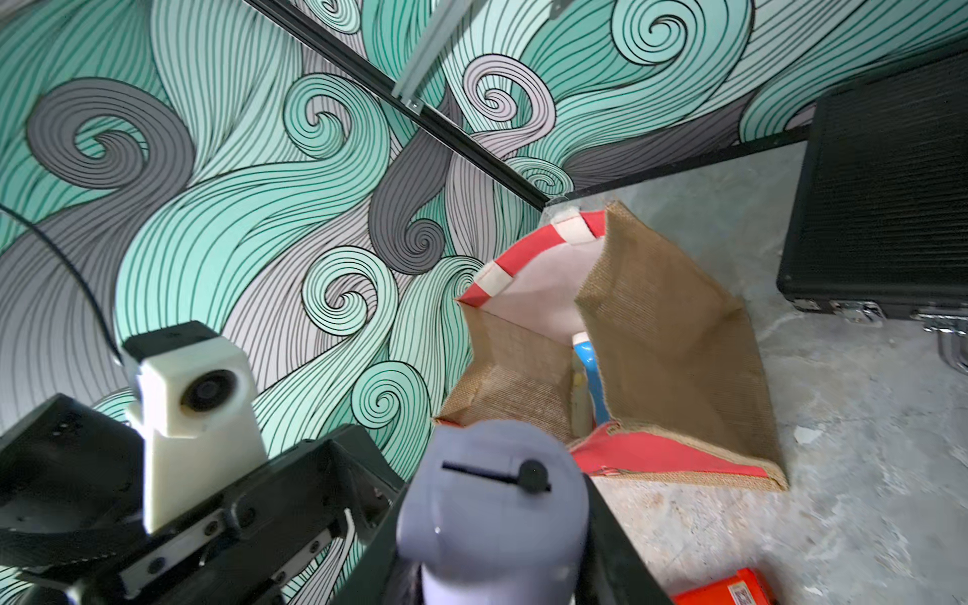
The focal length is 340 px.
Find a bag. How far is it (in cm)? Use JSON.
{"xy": [596, 276], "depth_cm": 27.7}
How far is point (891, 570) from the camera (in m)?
0.247
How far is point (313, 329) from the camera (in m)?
0.628
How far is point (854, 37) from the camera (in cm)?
33.2
